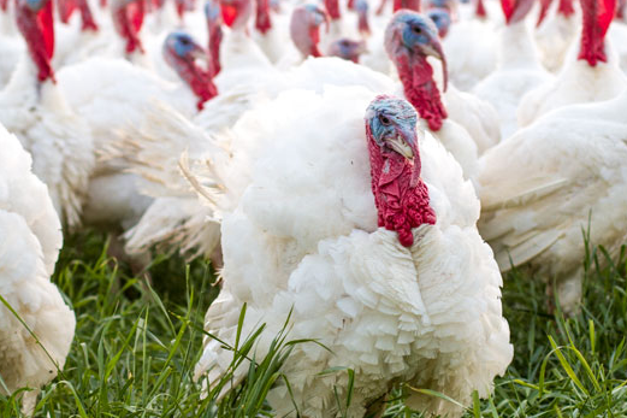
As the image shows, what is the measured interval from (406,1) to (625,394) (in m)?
3.27

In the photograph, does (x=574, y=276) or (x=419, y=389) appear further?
(x=574, y=276)

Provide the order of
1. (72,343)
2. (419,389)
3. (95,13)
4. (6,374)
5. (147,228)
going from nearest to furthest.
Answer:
(419,389), (6,374), (72,343), (147,228), (95,13)

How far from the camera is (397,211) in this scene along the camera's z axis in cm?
283

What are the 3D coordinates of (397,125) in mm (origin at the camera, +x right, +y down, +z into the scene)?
(201, -198, 2851)

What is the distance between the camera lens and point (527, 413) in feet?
11.6

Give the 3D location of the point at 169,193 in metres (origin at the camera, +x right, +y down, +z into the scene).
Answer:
(-0.58, -0.06, 4.77)

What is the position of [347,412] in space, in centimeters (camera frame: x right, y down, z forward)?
(9, 52, 301)

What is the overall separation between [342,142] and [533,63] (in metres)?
3.48

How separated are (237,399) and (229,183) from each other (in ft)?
1.96

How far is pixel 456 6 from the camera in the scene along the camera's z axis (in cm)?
906

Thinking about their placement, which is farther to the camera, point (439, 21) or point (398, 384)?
point (439, 21)

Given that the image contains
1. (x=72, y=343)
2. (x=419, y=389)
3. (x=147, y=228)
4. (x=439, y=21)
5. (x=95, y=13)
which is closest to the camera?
(x=419, y=389)

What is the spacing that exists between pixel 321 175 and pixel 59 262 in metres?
2.69

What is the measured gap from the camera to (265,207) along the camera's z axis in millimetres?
2938

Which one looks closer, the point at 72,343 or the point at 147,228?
the point at 72,343

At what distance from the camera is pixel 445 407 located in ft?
10.3

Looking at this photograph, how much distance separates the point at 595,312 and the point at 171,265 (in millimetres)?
2005

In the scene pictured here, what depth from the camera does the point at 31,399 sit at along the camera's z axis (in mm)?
3615

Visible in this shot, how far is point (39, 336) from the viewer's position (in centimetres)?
340

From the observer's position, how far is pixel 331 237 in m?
2.88

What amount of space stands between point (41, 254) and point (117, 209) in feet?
6.26

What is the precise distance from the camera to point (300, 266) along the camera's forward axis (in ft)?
9.52
